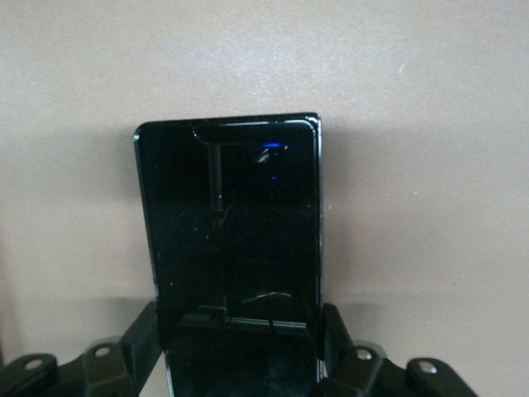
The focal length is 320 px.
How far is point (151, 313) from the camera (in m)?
0.141
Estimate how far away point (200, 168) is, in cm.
12.1
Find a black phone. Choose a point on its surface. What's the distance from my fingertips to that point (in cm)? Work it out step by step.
Where the fingertips would meet: at (245, 316), depth ≈ 16.4 cm
Black phone: at (230, 185), depth ≈ 12.1 cm
Forward = object depth - fingertip depth = 12.1 - 16.4 = -4.3 cm
Right of the fingertips ≈ -0.3 cm
Down from the fingertips ≈ -6.5 cm
Distance = √(forward² + right² + down²) = √((-4.3)² + (-0.3)² + (-6.5)²) = 7.8 cm
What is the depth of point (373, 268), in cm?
14.2
